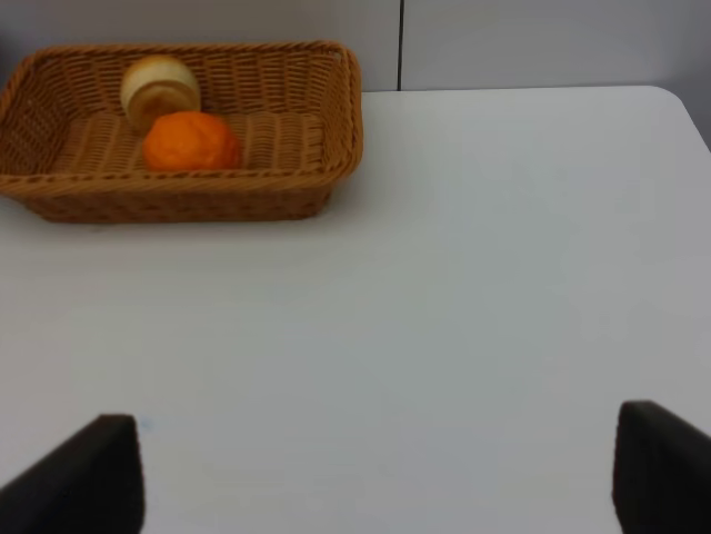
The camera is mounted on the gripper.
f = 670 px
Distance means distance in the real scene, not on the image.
Operator: how far apart the point at (x=206, y=99) and the point at (x=249, y=278)
Reply in plain English.
Robot: Around 21.7 cm, point to point.
Operator: Looking at this photo, what's the depth of the point at (x=80, y=485)? Reply in plain English.
Robot: 9.7 cm, roughly.
Operator: How far away from the viewer does the point at (x=358, y=374) sit? Reply in plain English.
Robot: Looks like 44.5 cm.
